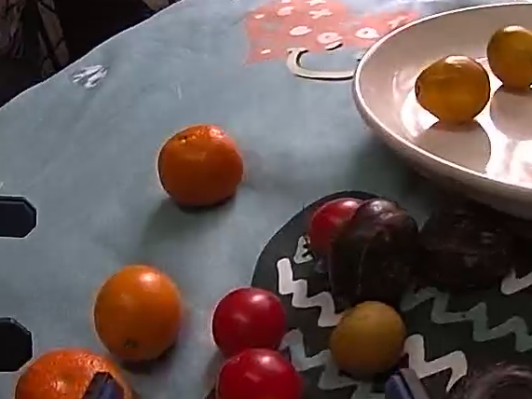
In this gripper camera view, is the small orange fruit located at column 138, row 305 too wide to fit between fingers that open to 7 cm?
no

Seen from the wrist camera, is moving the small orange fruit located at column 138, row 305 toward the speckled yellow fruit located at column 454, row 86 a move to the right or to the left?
right

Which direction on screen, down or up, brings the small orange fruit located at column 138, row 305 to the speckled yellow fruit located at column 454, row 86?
up

